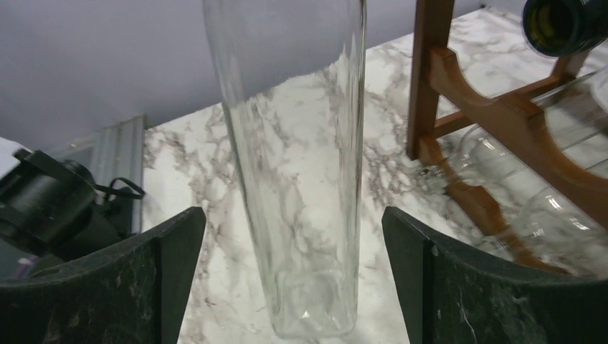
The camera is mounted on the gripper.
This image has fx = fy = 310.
Q1. Left or right of the gripper: the dark green wine bottle?
A1. right

Q2. Along the approach vector, what's the offset from the TCP to the dark green wine bottle in cm?
A2. 2.8

